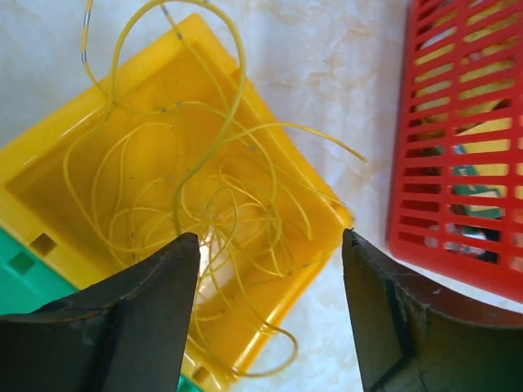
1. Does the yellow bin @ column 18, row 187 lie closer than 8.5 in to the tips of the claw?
Yes
